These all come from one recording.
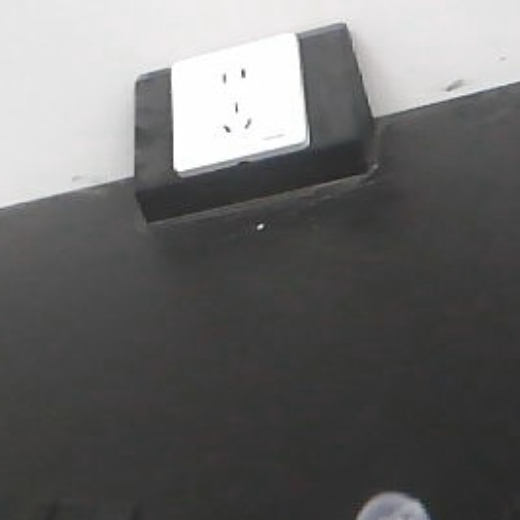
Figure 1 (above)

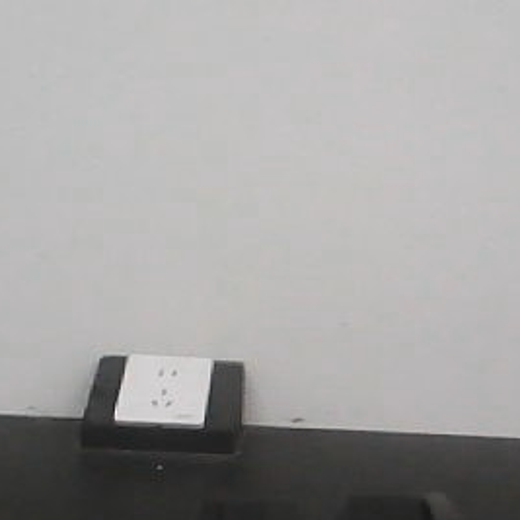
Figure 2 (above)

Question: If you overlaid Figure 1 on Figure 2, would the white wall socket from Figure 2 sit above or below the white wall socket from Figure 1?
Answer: below

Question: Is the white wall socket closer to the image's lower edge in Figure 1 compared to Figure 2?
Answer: no

